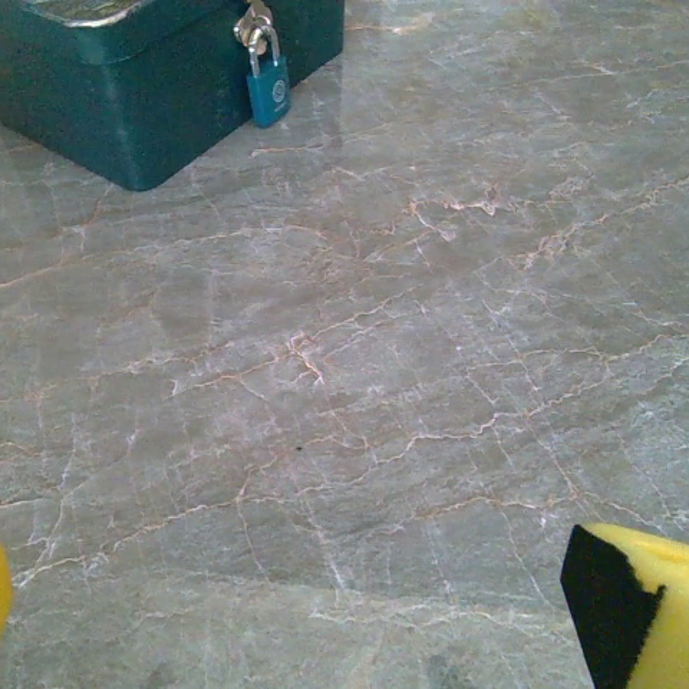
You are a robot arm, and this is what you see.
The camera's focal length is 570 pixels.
The TCP reaches the lid at pixel x=106, y=32 after a tool-frame translation of 6.3 cm to the left, 8.5 cm up and 15.5 cm forward.
The sideways and vertical offset from the gripper's axis to the padlock at pixel x=270, y=85 is 0.8 cm to the left and 6.7 cm up.
The padlock at pixel x=270, y=85 lies ahead of the gripper tips, along the gripper axis, by 22.8 cm.
